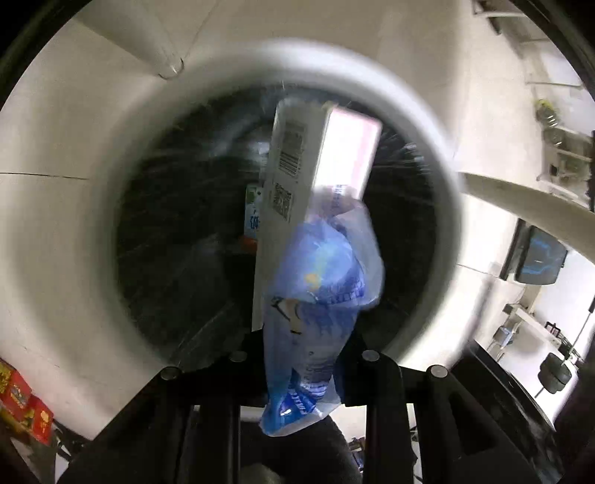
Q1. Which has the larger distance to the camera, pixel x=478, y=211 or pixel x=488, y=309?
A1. Pixel x=488, y=309.

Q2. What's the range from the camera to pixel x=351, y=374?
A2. Around 0.073 m.

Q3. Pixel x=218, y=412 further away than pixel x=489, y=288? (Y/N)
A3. N.

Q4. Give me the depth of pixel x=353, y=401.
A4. Around 0.068 m.

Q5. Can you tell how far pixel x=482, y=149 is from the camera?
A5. Around 0.478 m.

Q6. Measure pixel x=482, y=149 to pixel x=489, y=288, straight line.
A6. Around 0.710 m.

